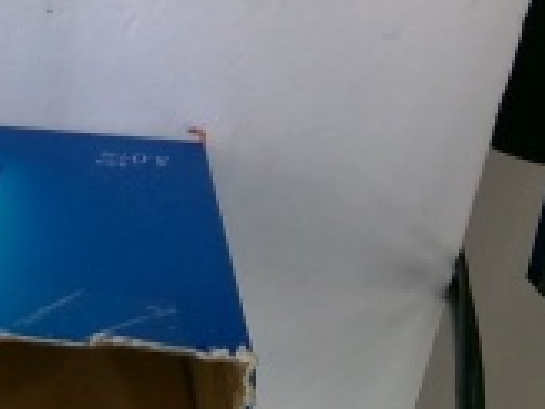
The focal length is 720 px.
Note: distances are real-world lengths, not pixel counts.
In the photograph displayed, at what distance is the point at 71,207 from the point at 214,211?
0.183 feet

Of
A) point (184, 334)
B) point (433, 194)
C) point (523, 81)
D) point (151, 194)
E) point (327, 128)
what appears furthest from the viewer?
point (523, 81)

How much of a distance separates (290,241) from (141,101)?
4.26 inches

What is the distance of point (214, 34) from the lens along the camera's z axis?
0.329 m

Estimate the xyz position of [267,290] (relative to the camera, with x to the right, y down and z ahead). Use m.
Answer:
(-0.005, 0.045, 0.395)

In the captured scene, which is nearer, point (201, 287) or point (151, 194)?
point (201, 287)

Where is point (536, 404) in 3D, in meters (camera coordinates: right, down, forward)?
(0.420, 0.323, 1.322)

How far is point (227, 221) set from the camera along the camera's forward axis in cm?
37.3

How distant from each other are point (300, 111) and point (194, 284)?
0.144 meters

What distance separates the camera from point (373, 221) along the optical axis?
388 millimetres

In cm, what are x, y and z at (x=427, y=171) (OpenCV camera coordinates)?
(7.4, -1.7, 38.1)

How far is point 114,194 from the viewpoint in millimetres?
283

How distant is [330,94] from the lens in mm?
354

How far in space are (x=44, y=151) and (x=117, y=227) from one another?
7.5 centimetres

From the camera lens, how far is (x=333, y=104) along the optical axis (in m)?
0.356

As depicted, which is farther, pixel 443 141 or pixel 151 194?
pixel 443 141

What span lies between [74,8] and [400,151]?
0.173m

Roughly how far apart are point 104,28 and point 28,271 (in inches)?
5.50

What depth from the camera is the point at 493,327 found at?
4.044 ft

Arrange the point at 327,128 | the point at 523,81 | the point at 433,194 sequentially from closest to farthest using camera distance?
the point at 327,128 < the point at 433,194 < the point at 523,81

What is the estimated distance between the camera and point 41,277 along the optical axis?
22.0 cm

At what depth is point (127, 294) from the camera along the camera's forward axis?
0.726 ft

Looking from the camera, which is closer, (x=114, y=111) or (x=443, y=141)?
(x=114, y=111)
